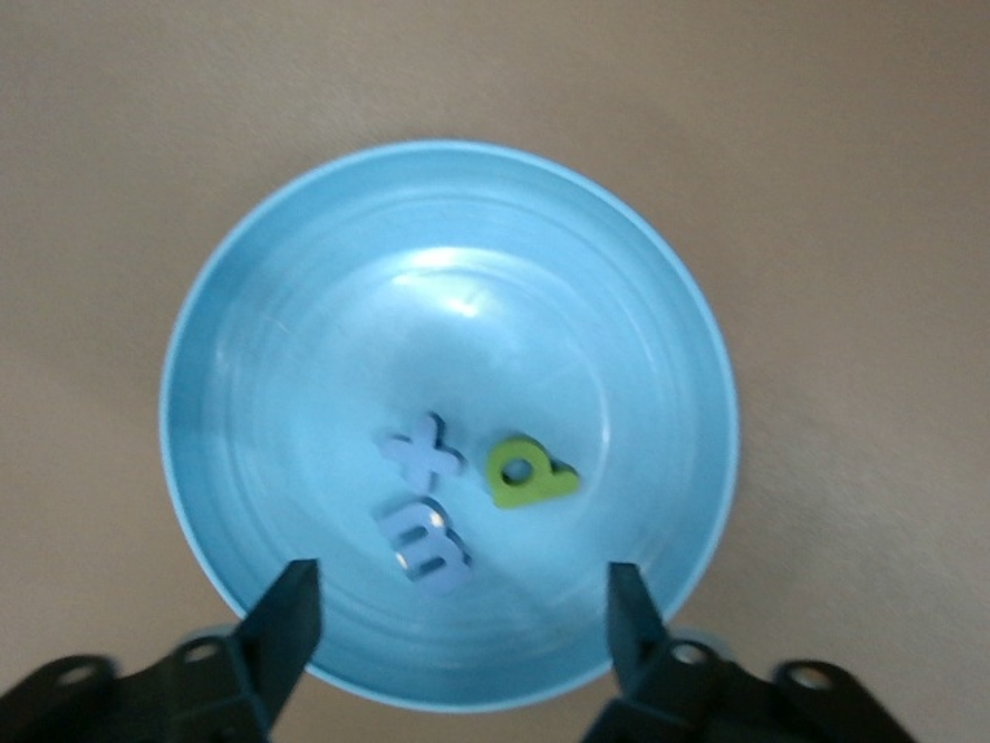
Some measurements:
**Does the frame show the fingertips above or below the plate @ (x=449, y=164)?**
In the frame, the fingertips are below the plate @ (x=449, y=164).

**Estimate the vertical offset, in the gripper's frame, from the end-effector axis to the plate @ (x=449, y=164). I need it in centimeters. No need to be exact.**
It's 13 cm up.

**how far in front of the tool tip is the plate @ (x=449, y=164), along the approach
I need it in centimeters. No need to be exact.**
5 cm more.

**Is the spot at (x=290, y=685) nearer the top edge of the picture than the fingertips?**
No.

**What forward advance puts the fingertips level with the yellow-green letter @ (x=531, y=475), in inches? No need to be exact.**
About 2 in, forward only.

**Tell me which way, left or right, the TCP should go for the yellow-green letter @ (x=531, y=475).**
I'm going with right.

